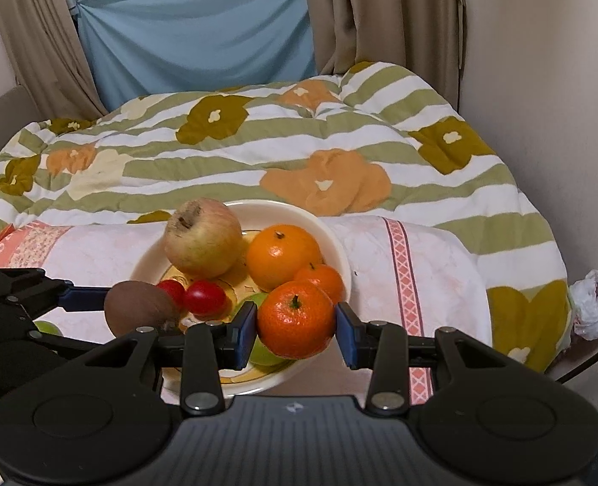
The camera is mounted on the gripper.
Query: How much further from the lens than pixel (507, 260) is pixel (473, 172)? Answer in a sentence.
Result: Taking pixel (507, 260) as the reference, pixel (473, 172) is farther away by 144 millimetres.
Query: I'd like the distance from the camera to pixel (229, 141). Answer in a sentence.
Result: The photo places pixel (229, 141) at a depth of 813 millimetres.
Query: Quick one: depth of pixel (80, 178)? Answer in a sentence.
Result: Measured from the camera, pixel (80, 178) is 831 millimetres away.
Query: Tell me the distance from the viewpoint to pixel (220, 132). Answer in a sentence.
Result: Pixel (220, 132) has a depth from the camera of 842 millimetres.
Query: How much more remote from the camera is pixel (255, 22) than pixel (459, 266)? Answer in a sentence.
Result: Compared with pixel (459, 266), pixel (255, 22) is farther from the lens by 892 millimetres.
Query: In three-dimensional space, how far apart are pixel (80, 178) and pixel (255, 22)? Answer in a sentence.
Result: A straight line from pixel (80, 178) to pixel (255, 22) would be 986 millimetres long.
